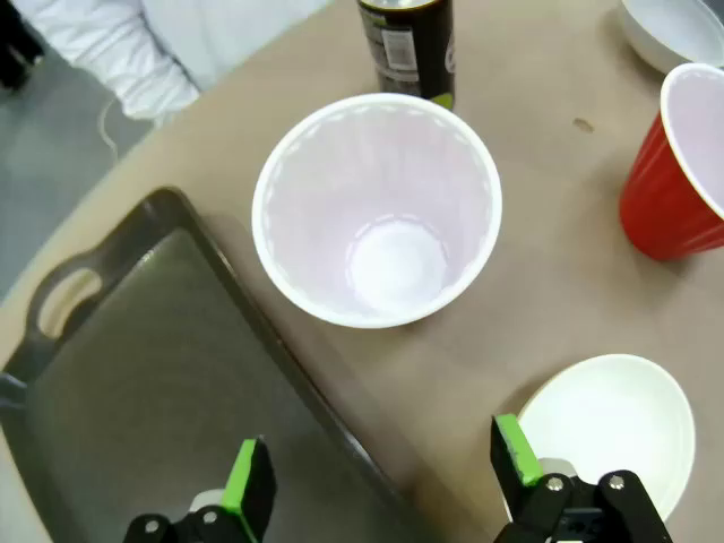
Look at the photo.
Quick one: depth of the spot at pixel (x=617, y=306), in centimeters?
22.4 cm.
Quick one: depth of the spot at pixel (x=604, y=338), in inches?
8.7 in.
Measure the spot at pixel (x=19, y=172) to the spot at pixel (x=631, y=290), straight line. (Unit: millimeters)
2017 mm.
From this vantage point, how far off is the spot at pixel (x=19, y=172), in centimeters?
128.7 cm.
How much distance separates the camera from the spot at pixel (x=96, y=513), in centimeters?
24.7 cm.
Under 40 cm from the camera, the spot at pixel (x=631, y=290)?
Yes.
